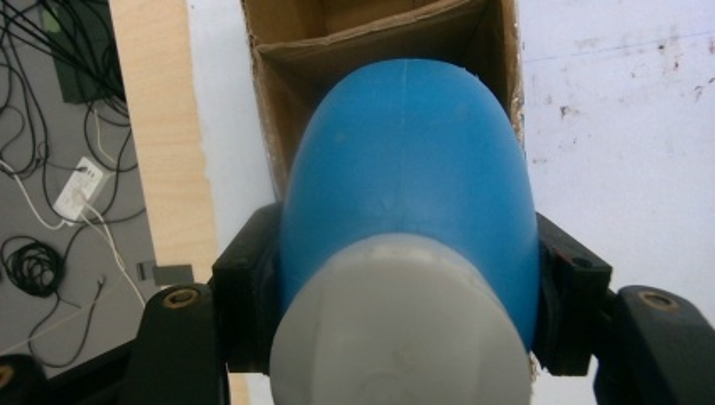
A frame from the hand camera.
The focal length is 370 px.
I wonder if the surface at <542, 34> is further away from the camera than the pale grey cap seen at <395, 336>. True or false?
True
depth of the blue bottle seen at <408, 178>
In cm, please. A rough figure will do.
Approx. 7 centimetres
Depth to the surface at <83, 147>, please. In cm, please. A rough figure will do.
Approx. 111 centimetres
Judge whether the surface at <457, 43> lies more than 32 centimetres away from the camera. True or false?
False
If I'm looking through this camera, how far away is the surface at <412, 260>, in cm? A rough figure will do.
Approx. 6 centimetres
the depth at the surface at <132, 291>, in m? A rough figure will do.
Approx. 1.16 metres
